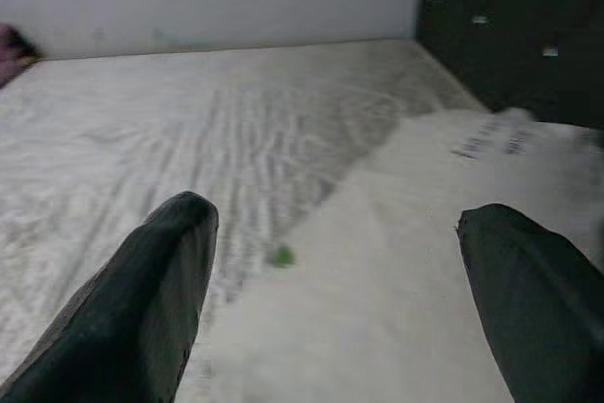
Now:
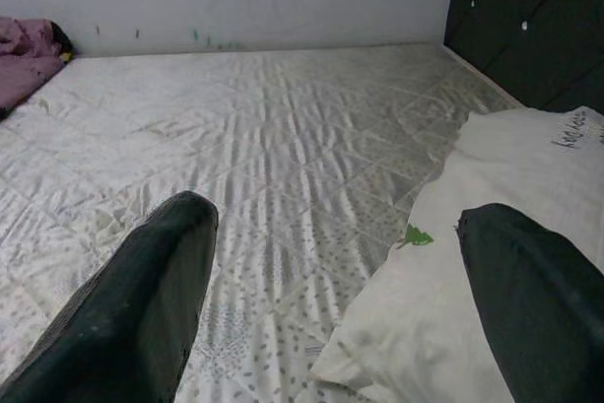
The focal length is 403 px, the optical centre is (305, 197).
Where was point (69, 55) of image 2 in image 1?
[31, 59]
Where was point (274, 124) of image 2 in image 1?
[215, 129]
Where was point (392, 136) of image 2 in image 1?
[333, 139]
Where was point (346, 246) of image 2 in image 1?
[250, 260]
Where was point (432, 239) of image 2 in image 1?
[296, 262]
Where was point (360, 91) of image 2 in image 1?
[313, 91]
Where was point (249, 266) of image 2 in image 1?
hidden
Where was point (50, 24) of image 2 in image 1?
[7, 27]
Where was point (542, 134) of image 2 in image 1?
[449, 142]
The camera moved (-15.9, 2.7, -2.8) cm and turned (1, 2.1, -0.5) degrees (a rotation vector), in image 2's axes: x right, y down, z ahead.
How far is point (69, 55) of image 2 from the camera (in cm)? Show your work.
Match in image 1: (31, 59)
Lens distortion: small
Corrected for the turn = (31, 59) rotated by (-1, -2.1, 0.5) degrees = (12, 61)
Disparity in x = 12 − 69 = -57 px
Pixels from centre = 12 − 305 = -293 px
Depth = (focal length × move right − pixels from centre × move ahead) ÷ disparity = (403 × (-15.9) − (-293) × (-2.8)) ÷ (-57) = (-6407.7 − 820.4) ÷ (-57) = -7228.1 ÷ (-57) = 126.8 cm
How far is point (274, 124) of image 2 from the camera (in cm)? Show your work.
Match in image 1: (215, 129)
Lens distortion: small
Corrected for the turn = (215, 129) rotated by (-1, -2.1, 0.5) degrees = (200, 135)
Disparity in x = 200 − 274 = -74 px
Pixels from centre = 200 − 305 = -105 px
Depth = (focal length × move right − pixels from centre × move ahead) ÷ disparity = (403 × (-15.9) − (-105) × (-2.8)) ÷ (-74) = (-6407.7 − 294) ÷ (-74) = -6701.7 ÷ (-74) = 90.6 cm
